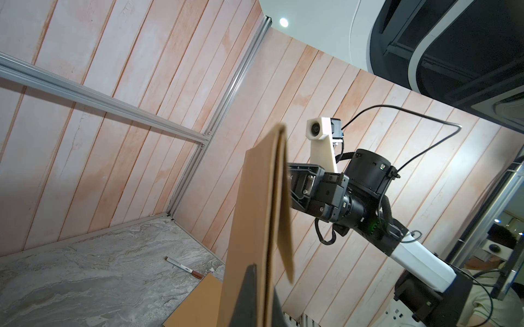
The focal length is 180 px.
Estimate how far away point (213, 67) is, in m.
0.703
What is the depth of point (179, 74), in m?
0.594
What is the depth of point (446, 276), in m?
0.329
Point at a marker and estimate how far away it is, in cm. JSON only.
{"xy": [170, 260], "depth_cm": 60.5}
